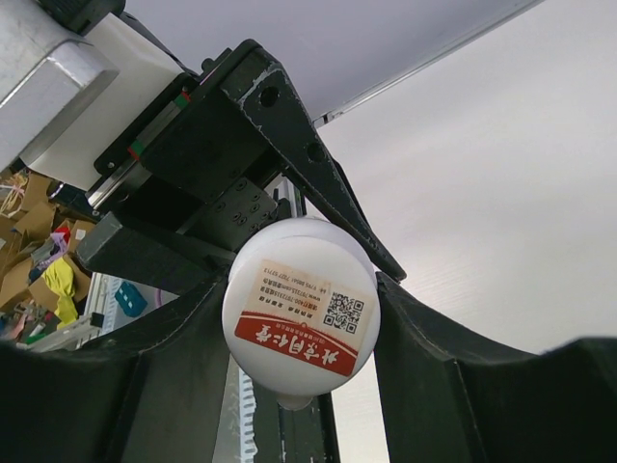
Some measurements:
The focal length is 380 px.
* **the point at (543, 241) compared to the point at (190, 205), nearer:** point at (190, 205)
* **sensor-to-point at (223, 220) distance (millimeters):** 188
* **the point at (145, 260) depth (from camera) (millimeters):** 145
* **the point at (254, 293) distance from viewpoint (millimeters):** 101
